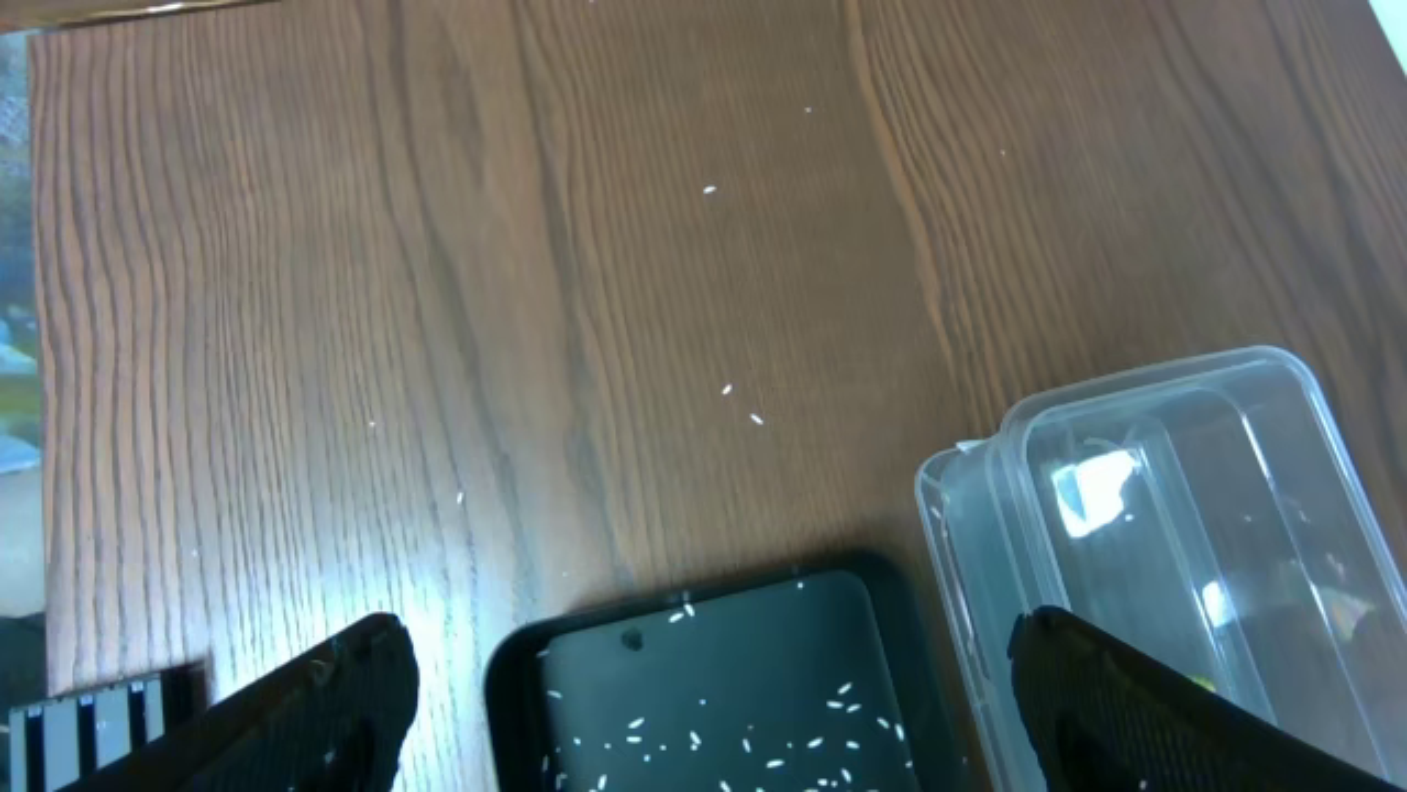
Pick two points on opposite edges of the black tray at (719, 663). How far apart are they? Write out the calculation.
True span ≈ 20.6 cm
Opposite edges: (486, 673), (933, 673)
Span in pixels = 933 - 486 = 447 px
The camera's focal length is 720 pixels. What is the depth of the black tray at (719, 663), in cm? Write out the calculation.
Depth = focal length * true span / span in pixels = 720 * 20.6 / 447 = 33.2 cm
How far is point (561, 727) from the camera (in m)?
0.321
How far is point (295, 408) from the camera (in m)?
0.344
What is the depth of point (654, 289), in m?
0.371
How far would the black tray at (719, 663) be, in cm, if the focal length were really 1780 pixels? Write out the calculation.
Depth = focal length * true span / span in pixels = 1780 * 20.6 / 447 = 82.0 cm
